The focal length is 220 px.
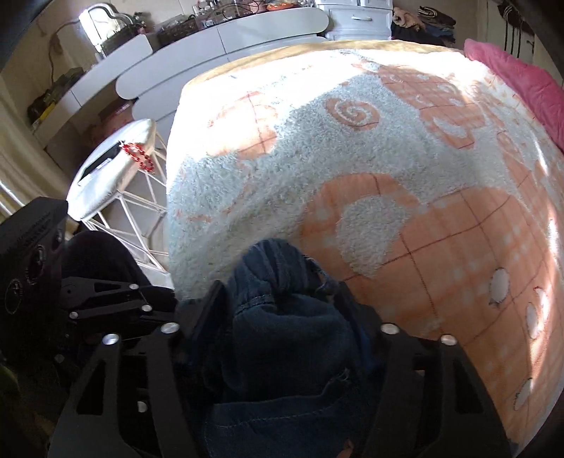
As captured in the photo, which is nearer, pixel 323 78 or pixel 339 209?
pixel 339 209

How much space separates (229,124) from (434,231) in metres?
0.24

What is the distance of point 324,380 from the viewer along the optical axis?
0.241 ft

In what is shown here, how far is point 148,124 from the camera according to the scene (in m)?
0.43

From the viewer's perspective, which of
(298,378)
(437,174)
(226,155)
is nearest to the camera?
(298,378)

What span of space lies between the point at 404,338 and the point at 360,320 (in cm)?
2.1

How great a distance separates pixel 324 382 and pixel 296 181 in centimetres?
14.1

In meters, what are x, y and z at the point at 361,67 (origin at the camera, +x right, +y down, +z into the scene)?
(0.138, -0.279, 0.268)

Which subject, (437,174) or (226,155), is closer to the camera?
(437,174)

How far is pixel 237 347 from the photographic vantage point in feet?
0.27

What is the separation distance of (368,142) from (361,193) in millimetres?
66

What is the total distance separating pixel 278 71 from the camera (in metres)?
0.30

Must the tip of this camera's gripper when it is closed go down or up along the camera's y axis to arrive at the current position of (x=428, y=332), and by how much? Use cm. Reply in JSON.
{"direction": "down", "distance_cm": 2.5}

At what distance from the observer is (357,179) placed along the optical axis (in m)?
0.16

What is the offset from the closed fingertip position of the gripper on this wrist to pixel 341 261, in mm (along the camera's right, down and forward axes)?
(38, -17, 4)

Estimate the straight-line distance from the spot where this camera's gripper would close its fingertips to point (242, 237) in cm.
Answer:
5.1

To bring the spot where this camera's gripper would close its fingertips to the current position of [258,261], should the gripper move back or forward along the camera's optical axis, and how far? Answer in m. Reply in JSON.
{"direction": "back", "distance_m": 0.031}

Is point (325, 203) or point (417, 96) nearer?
point (325, 203)

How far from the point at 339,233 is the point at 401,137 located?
0.426 ft

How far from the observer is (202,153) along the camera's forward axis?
0.23m

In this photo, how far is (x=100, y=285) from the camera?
13.2 centimetres

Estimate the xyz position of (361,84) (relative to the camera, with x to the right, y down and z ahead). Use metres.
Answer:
(0.116, -0.209, 0.237)

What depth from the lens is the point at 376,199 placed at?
149 millimetres

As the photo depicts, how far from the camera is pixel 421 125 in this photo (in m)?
0.18

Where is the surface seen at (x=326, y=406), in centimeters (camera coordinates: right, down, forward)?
(2.0, 7.4, 6.8)

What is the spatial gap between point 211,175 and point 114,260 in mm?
194

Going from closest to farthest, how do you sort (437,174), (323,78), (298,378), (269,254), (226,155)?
(298,378)
(269,254)
(437,174)
(226,155)
(323,78)
